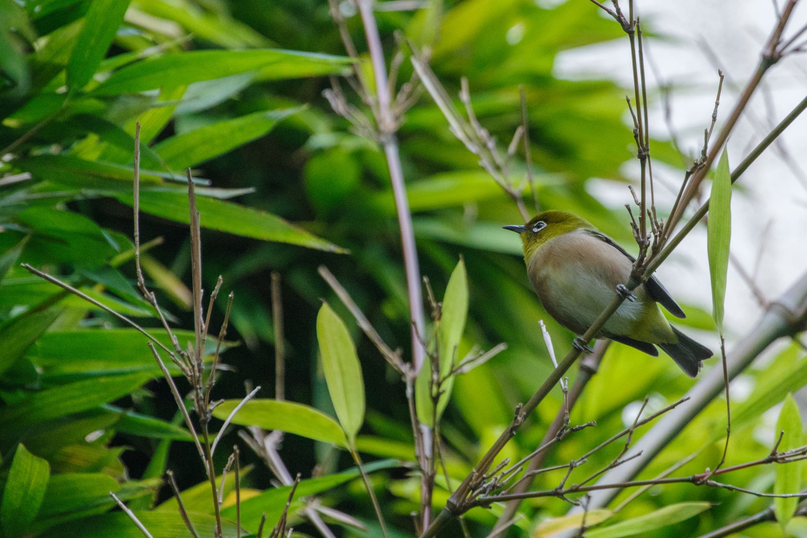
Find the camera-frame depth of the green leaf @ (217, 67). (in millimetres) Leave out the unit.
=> 503
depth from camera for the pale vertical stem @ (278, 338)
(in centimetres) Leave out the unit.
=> 48.2
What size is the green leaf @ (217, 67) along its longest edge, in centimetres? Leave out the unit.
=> 12.3
